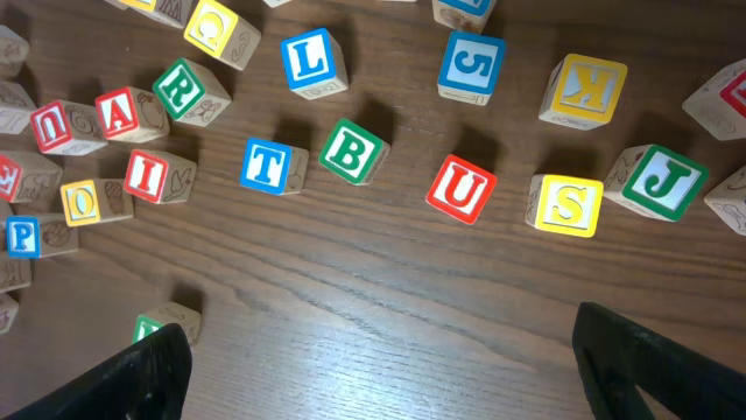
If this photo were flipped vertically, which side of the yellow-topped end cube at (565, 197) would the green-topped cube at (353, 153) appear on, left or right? left
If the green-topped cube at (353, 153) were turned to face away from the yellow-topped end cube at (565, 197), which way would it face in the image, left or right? left
